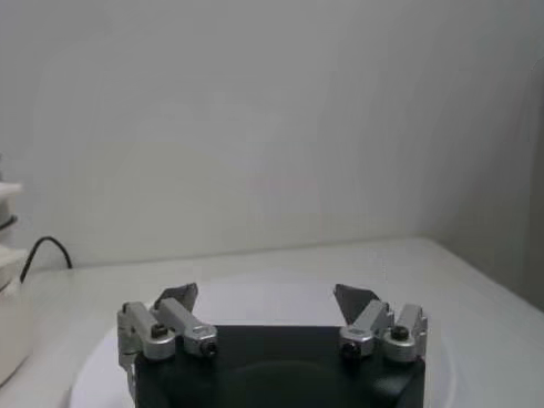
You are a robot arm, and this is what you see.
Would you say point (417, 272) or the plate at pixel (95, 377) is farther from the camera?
point (417, 272)
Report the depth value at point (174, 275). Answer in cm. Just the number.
59.0
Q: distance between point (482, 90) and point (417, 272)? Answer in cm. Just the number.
34.7
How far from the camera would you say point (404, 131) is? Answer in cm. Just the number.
64.5
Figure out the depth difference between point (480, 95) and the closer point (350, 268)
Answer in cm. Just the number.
8.5
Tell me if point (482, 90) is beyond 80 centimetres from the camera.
No.
